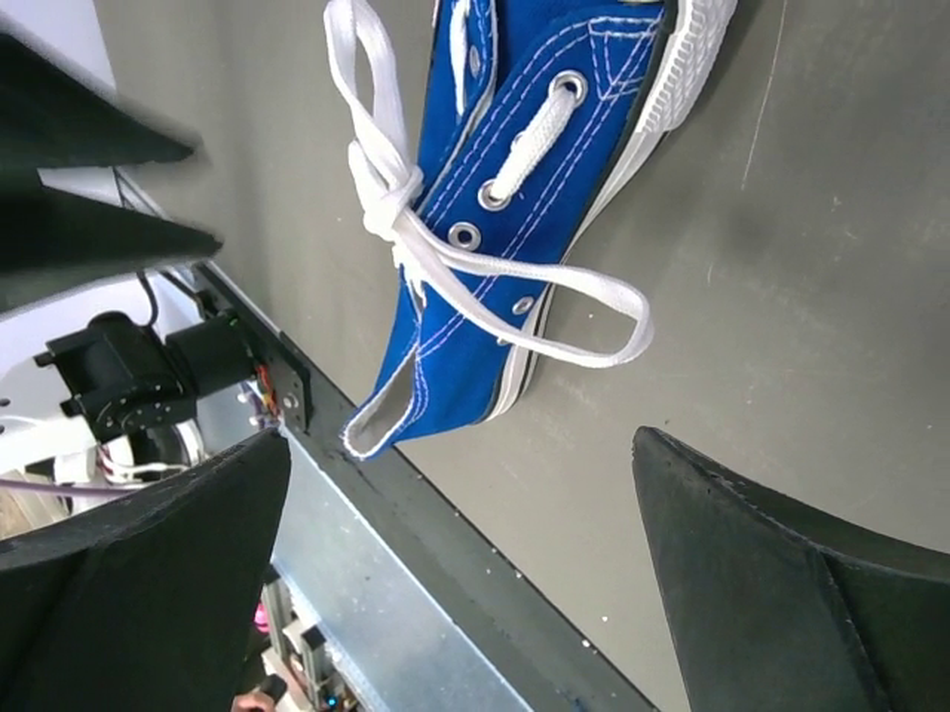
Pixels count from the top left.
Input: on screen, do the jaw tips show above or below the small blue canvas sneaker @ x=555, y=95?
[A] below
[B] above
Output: [A]
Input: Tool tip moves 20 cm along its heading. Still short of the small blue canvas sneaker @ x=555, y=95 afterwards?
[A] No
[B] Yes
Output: [A]
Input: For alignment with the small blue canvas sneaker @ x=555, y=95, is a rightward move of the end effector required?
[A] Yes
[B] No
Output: [A]
